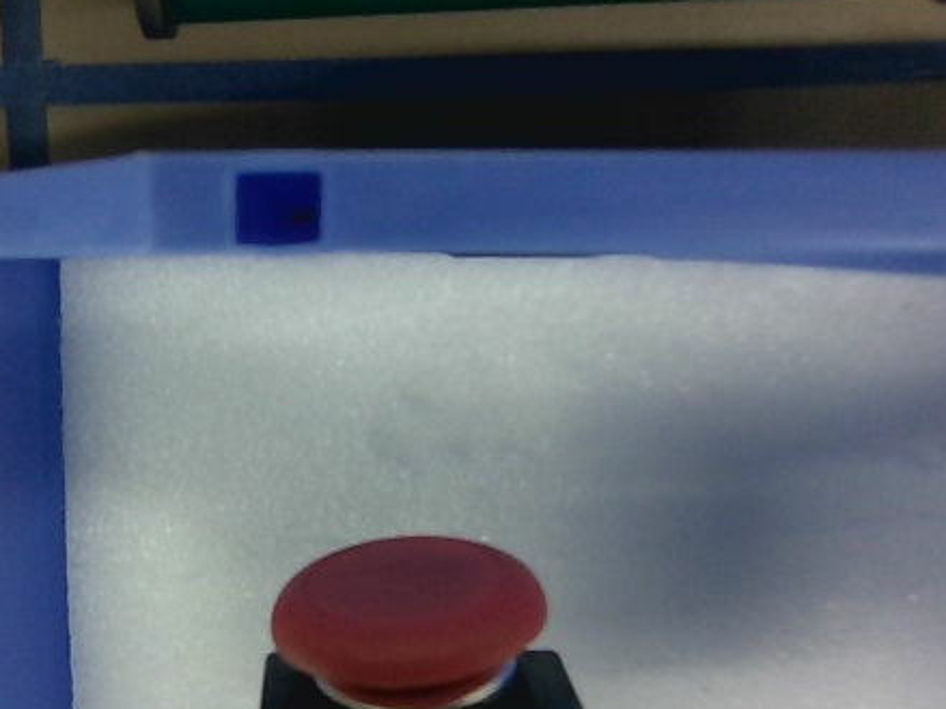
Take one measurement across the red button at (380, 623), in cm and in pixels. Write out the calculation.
True size: about 3.7 cm
Endpoints: (272, 623), (541, 623)
Size in the image = 541 - 272 = 269 px
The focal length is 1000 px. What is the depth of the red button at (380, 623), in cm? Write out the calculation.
Distance from the camera = focal length * true size / size in the image = 1000 * 3.7 / 269 = 13.8 cm
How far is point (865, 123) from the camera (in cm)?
25.1
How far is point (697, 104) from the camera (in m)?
0.250
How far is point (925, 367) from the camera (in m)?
0.225
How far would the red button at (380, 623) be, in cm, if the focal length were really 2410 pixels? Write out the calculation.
Distance from the camera = focal length * true size / size in the image = 2410 * 3.7 / 269 = 33.1 cm
